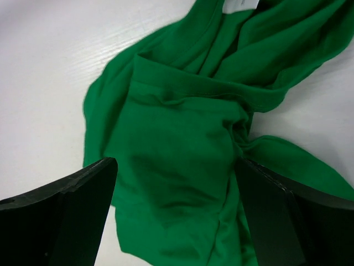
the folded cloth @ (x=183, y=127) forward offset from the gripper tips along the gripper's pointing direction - 3 centimetres.
